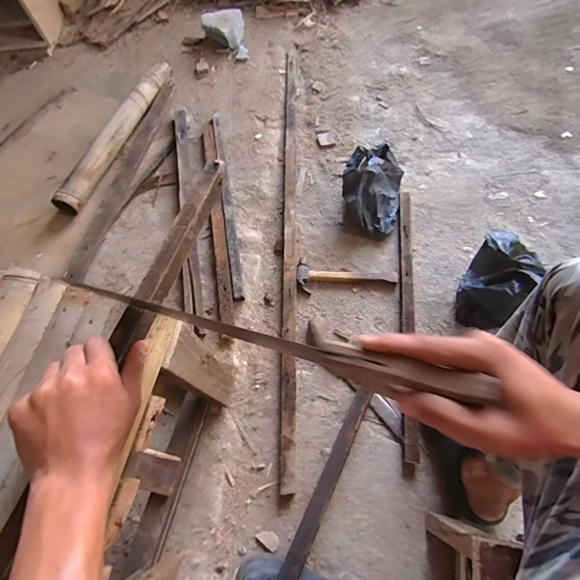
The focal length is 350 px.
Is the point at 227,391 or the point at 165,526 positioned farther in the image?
the point at 227,391

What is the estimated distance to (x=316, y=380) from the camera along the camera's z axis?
780 mm

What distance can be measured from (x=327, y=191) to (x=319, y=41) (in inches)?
24.60

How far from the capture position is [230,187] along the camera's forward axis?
0.93 m

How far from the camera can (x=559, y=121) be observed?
3.534 ft

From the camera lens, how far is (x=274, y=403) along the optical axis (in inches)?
29.81

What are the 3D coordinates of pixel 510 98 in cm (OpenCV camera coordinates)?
(70.8, -61.4, 111.9)

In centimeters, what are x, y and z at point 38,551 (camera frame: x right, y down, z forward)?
(-15.4, 16.1, 21.4)

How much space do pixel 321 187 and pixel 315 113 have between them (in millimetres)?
272

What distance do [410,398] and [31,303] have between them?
0.40 metres

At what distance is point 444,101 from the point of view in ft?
3.70

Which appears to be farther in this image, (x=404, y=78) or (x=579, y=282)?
(x=404, y=78)

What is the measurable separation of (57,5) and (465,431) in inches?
66.93

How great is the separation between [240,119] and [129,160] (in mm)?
340

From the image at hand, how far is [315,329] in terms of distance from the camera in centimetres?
80.6

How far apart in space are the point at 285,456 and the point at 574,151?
3.862 ft

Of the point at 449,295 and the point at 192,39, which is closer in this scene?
the point at 449,295

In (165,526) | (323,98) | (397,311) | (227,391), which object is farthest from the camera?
(323,98)

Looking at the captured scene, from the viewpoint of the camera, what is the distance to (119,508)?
32.3cm

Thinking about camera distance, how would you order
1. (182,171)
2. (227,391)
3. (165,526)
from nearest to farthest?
(165,526), (227,391), (182,171)

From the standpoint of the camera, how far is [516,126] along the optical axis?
42.40 inches

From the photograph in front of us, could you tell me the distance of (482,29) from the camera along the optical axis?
1.26m

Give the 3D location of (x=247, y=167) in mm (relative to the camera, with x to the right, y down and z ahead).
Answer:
(-120, -342, 975)
